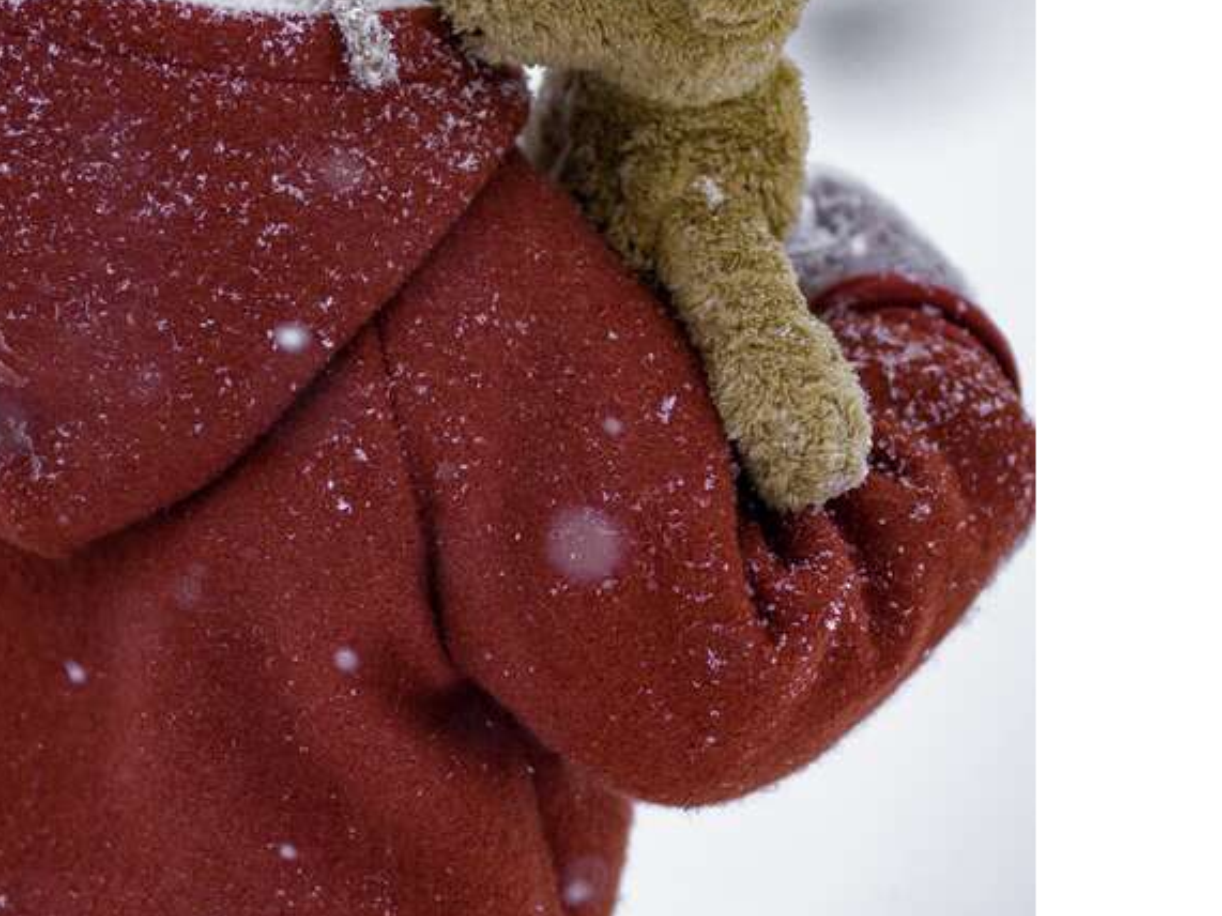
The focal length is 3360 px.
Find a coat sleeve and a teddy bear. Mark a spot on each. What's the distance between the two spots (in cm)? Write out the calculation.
Coat sleeve: pixel (666, 514), depth ≈ 100.1 cm
Teddy bear: pixel (673, 73), depth ≈ 102.5 cm
Difference across the image ≈ 13.2 cm
Depth difference = 102.5 − 100.1 = 2.4 cm
Straight-line distance = √(difference across the image² + depth difference²) = √(13.2² + 2.4²) = 13.4 cm
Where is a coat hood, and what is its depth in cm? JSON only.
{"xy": [127, 221], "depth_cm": 100.1}
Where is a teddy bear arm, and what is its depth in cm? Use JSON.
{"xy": [767, 358], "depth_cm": 103.0}
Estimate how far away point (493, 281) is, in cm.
102.1
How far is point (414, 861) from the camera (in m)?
1.061
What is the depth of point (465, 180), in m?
1.020
